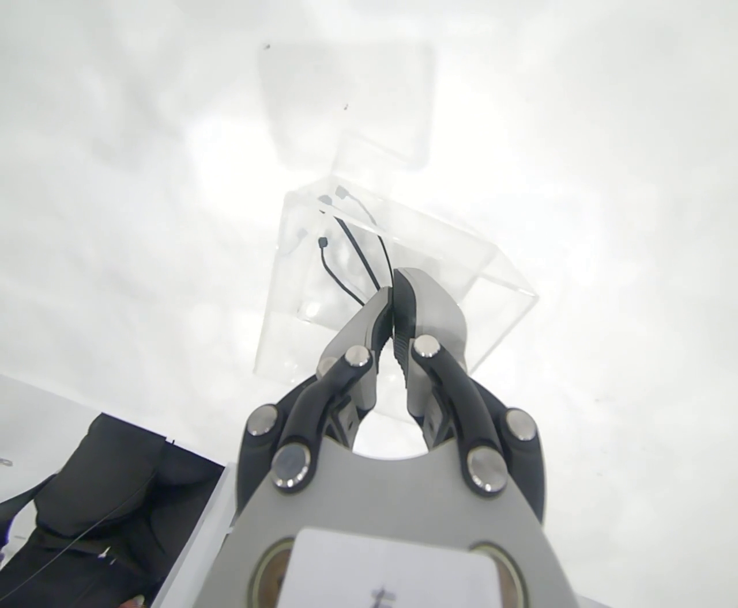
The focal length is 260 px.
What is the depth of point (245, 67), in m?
0.101
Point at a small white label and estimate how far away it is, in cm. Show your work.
Position in the image: (334, 569)
Opposite edges: (288, 567), (496, 567)
Size in the image = 496 − 288 = 208 px
True size ≈ 3.7 cm
Distance = focal length × true size ÷ size in the image = 260 × 3.7 ÷ 208 = 4.6 cm
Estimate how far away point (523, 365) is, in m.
0.167
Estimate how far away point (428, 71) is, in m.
0.097
